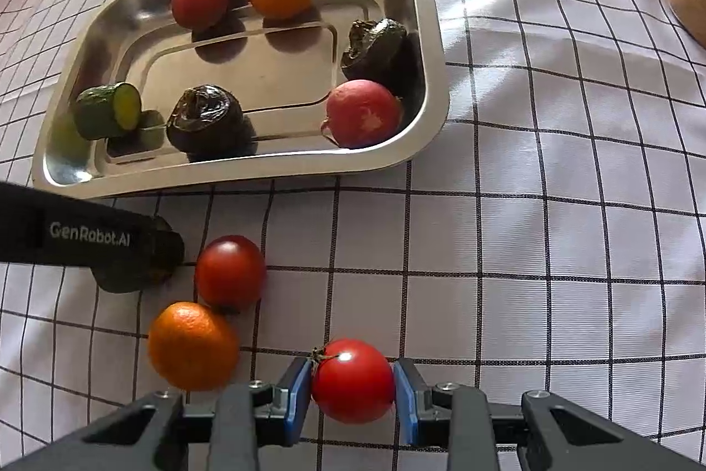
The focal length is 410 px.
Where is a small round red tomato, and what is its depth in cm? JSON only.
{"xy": [353, 387], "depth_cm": 12.7}
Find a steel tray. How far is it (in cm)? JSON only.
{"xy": [282, 73], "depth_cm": 23.2}
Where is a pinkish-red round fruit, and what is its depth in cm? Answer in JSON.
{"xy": [363, 110], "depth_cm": 18.4}
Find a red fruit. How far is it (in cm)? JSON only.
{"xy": [199, 2], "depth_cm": 22.1}
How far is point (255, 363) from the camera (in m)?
0.20
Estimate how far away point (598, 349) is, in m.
0.18
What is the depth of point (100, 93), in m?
0.21
